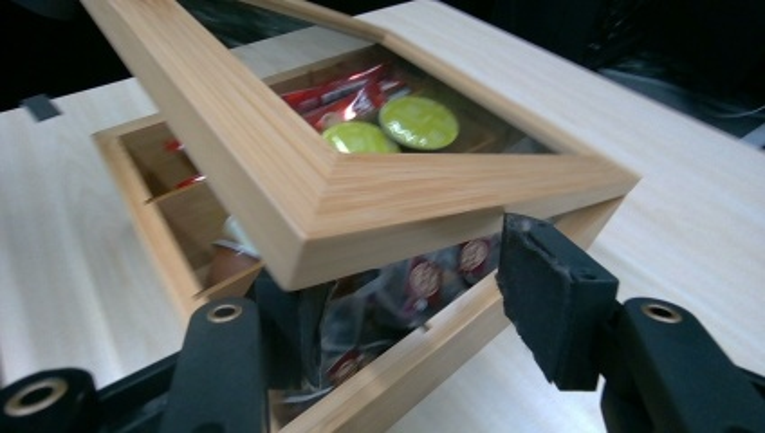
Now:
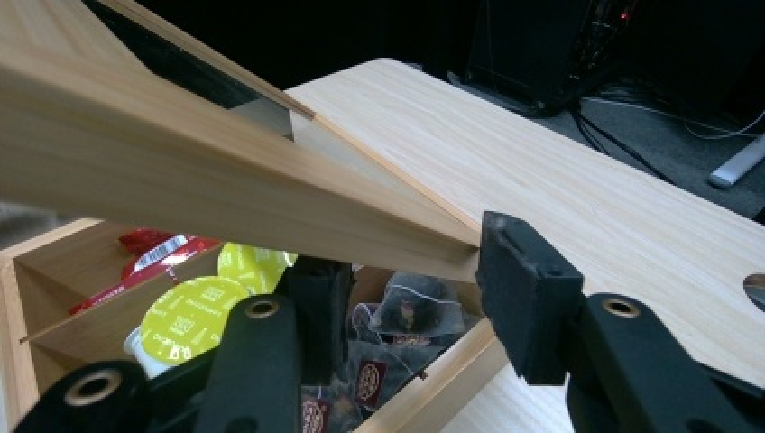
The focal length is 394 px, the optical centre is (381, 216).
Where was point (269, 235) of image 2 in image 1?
on the gripper
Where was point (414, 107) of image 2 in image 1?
[460, 46]
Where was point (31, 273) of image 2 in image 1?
[131, 154]
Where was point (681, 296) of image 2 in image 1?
[724, 227]
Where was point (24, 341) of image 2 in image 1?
[149, 203]
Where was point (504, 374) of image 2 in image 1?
hidden
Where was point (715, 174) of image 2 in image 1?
hidden
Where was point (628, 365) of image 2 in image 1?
on the gripper
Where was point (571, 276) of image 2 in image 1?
on the gripper
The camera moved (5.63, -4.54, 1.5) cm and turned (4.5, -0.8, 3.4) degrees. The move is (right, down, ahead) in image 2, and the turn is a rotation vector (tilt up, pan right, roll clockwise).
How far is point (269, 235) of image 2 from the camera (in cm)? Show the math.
In image 1: it moves with the camera, so can't triangulate
Depth by eye ≈ 6.0 cm
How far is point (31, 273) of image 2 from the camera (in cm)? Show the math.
In image 1: (131, 154)
Lens distortion: small
Corrected for the turn = (131, 154) rotated by (-4.5, 0.8, -3.4) degrees = (138, 200)
Disparity in x = 138 - 31 = 107 px
Pixels from centre = 138 - 381 = -243 px
Depth = (focal length · move right - pixels from centre · move ahead) / disparity = (394 · 5.63 - (-243) · 1.5) / 107 = (2218.22 - (-364.5)) / 107 = 2582.72 / 107 = 24.1 cm
